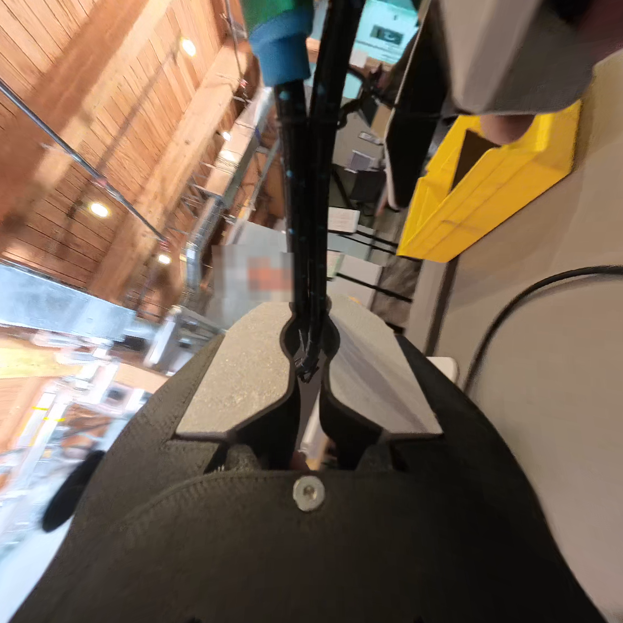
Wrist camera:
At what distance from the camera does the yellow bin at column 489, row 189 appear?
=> 1.2 ft
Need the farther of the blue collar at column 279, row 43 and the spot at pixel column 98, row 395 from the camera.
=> the spot at pixel column 98, row 395
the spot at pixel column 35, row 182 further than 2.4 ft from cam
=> yes
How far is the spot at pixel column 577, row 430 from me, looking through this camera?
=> 0.7 ft
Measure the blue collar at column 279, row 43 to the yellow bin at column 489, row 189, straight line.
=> 1.3 ft
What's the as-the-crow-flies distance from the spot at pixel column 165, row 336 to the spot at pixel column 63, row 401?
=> 3.2 ft
